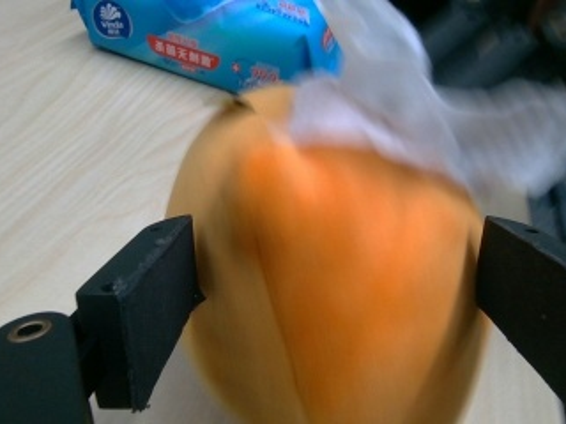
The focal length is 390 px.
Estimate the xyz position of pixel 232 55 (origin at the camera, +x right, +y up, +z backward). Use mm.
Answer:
(-37, 116, -285)

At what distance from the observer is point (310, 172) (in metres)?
0.076

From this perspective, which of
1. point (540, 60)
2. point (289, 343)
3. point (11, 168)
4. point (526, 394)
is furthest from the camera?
point (11, 168)

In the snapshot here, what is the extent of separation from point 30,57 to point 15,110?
0.234 feet

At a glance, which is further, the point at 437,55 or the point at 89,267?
the point at 89,267

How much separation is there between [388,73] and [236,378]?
0.080 m

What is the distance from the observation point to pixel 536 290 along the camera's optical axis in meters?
0.073

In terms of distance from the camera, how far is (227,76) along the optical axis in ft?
0.980

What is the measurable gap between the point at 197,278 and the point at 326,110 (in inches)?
2.02

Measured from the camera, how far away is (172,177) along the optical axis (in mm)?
243

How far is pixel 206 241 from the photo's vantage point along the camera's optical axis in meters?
0.092

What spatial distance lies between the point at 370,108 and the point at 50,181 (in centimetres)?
20.8

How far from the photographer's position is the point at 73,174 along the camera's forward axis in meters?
0.236

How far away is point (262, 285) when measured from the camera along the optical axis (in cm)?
7.8

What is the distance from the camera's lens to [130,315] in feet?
0.213

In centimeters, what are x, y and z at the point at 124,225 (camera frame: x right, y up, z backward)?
(-8.7, -0.7, -21.6)

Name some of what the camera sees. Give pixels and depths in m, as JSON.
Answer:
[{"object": "fruit", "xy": [342, 281], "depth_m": 0.076}]
